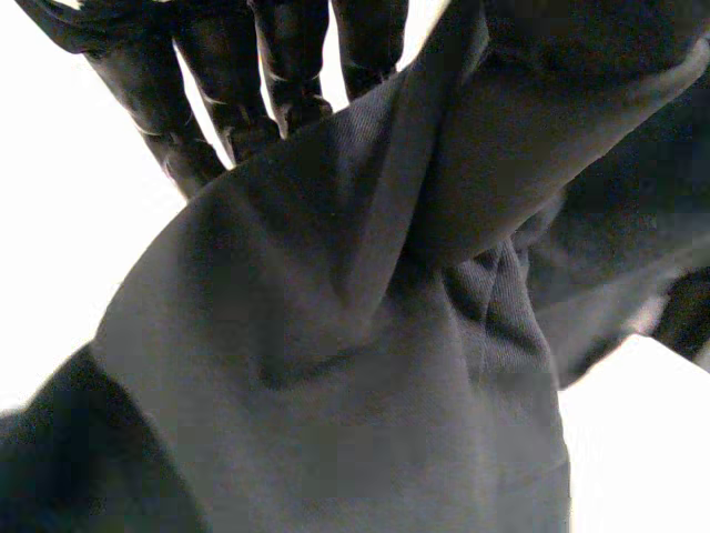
The distance between the lens and the surface at x=67, y=78 is 525 mm.
